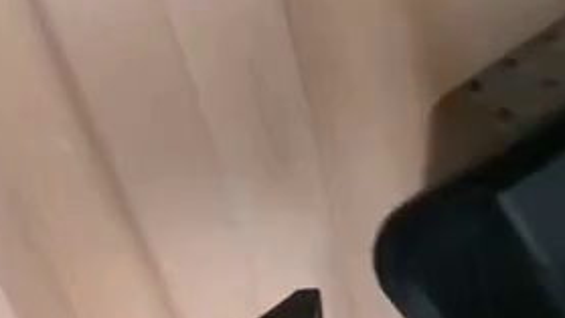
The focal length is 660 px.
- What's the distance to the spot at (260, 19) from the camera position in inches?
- 4.8 inches
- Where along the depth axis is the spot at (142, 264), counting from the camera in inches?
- 5.4 inches
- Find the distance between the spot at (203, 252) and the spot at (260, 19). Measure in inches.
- 1.9 inches
